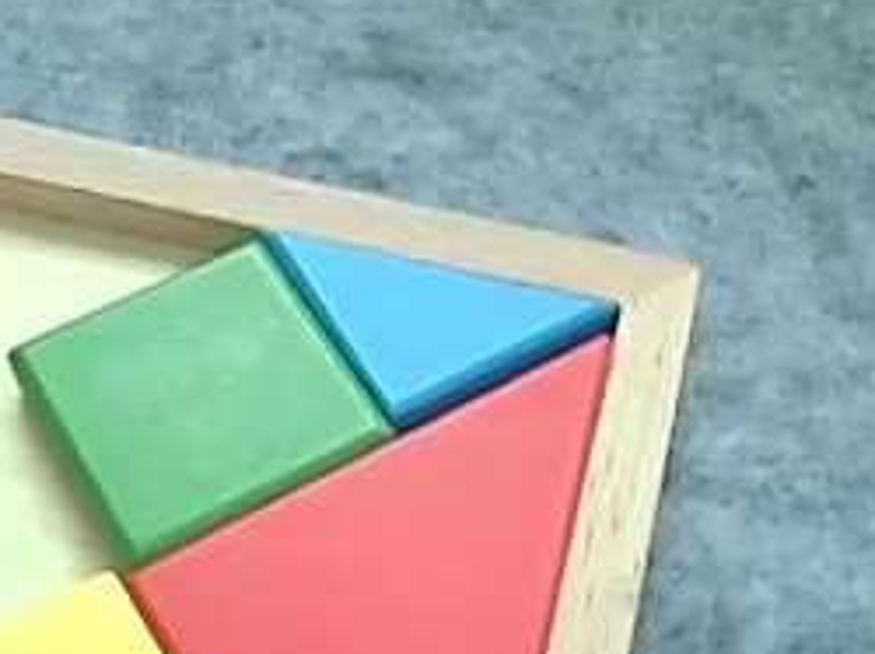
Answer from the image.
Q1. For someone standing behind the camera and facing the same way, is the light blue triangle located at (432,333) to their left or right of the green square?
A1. right

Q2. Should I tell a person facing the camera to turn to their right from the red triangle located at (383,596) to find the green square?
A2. yes

